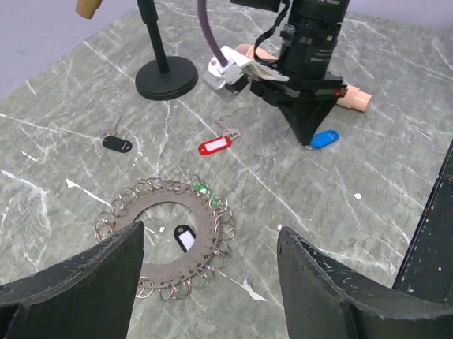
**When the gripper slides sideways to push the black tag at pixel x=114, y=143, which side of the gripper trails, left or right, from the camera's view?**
right

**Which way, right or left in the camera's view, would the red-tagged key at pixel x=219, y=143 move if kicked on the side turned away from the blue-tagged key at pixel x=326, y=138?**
right

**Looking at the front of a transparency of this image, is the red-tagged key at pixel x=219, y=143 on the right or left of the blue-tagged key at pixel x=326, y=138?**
left

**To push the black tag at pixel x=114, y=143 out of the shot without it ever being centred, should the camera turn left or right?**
right

